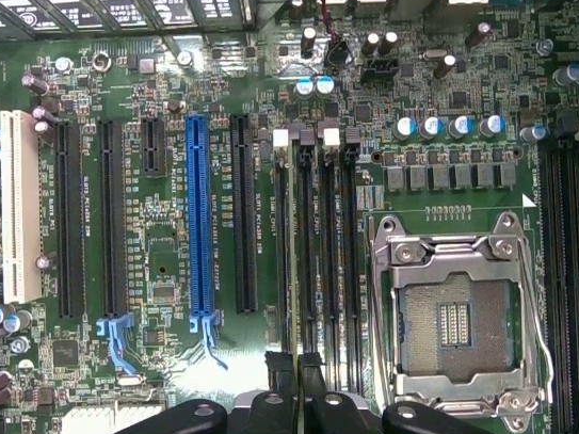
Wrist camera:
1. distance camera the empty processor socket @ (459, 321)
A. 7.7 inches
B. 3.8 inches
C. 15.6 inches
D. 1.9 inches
A. 7.7 inches
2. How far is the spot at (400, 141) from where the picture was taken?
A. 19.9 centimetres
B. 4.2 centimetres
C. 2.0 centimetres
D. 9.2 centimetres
A. 19.9 centimetres
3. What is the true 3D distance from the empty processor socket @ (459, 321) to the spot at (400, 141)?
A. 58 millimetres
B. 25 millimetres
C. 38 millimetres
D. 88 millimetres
D. 88 millimetres
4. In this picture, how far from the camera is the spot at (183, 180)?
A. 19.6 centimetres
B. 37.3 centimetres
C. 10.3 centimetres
A. 19.6 centimetres
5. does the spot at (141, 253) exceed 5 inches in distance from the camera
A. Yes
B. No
A. Yes
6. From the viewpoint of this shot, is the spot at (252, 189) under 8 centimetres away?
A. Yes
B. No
B. No
